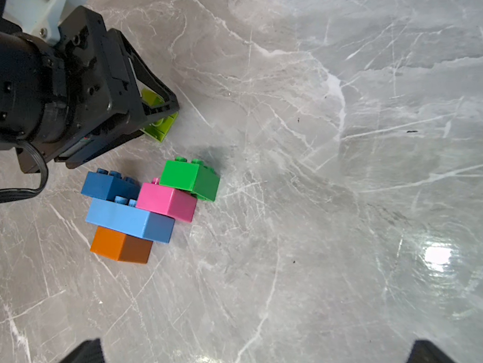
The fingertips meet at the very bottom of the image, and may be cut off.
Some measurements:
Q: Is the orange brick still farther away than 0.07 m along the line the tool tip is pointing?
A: yes
